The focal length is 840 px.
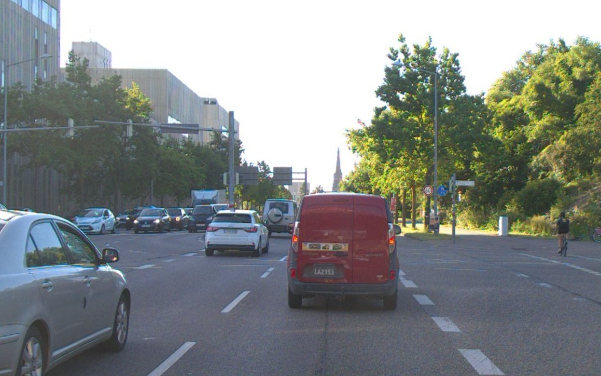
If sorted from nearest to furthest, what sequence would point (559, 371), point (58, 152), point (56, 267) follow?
point (56, 267)
point (559, 371)
point (58, 152)

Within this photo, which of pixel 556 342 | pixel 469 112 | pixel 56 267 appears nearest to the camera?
pixel 56 267

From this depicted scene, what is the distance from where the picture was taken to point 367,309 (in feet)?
41.9

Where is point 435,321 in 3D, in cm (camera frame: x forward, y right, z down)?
(1144, 186, 175)

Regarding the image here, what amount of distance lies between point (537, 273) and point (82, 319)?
568 inches

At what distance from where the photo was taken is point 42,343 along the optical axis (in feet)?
21.8

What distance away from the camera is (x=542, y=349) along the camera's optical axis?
932 centimetres

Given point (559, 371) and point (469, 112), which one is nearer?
point (559, 371)

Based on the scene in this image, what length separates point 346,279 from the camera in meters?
12.4

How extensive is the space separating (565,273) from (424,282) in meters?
4.31

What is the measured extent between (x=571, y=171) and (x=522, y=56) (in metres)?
17.6

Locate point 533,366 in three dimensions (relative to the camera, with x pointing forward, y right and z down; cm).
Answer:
(828, 235, 172)

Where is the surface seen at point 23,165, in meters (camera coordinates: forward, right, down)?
(60.70, -19.58, -1.48)

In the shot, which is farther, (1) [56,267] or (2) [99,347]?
(2) [99,347]

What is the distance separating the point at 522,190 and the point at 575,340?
51.2 m

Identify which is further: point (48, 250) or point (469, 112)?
point (469, 112)

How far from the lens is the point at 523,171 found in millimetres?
68962

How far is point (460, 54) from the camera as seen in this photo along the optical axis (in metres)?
52.7

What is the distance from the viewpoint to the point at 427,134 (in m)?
53.6

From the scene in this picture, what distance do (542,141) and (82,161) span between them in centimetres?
3821

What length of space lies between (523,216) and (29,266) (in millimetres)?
53050

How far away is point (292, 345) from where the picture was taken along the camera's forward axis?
944cm

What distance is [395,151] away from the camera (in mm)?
55288
